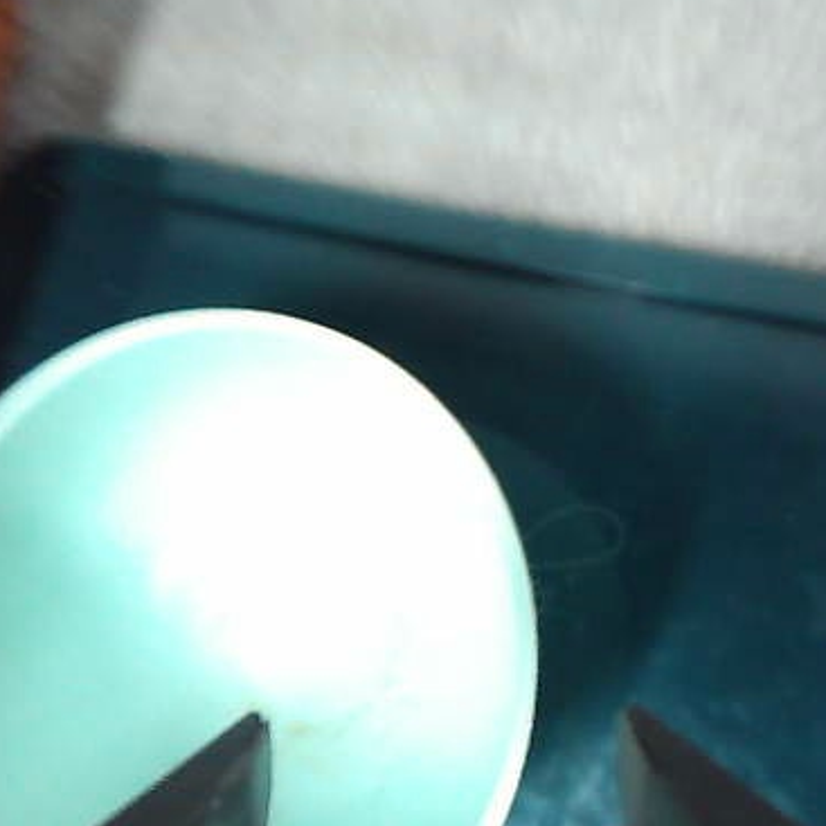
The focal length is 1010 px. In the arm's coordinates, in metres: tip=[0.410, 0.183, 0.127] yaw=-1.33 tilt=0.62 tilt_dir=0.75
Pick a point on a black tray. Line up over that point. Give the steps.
Black tray: pixel (822, 509)
Spot straight below the gripper: (518, 729)
Error right in the picture ≈ 0.048 m
Error up in the picture ≈ 0.041 m
Picture right, in the arm's axes = (cos(yaw), sin(yaw)) = (cos(-1.33), sin(-1.33)) = (0.238, -0.971)
Picture up, in the arm's axes = (-sin(yaw), cos(yaw)) = (0.971, 0.238)
Move = error right × picture right + error up × picture up = 0.048 × (0.238, -0.971) + 0.041 × (0.971, 0.238) = (0.051, -0.037) m
Target = tip + move = (0.410, 0.183) + (0.051, -0.037) = (0.461, 0.146) m
Distance to move = √(0.051² + (-0.037)²) = 0.063 m
Already lined up (within 0.02 m)? 0.063 ≥ 0.02, so no
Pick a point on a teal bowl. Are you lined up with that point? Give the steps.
Teal bowl: pixel (212, 516)
Spot straight below the gripper: (518, 729)
Error right in the picture ≈ -0.079 m
Error up in the picture ≈ 0.042 m
Picture right, in the arm's axes = (cos(yaw), sin(yaw)) = (cos(-1.33), sin(-1.33)) = (0.238, -0.971)
Picture up, in the arm's axes = (-sin(yaw), cos(yaw)) = (0.971, 0.238)
Move = error right × picture right + error up × picture up = -0.079 × (0.238, -0.971) + 0.042 × (0.971, 0.238) = (0.022, 0.087) m
Target = tip + move = (0.410, 0.183) + (0.022, 0.087) = (0.432, 0.270) m
Distance to move = √(0.022² + 0.087²) = 0.090 m
Lined up (within 0.02 m)? 0.090 ≥ 0.02, so no
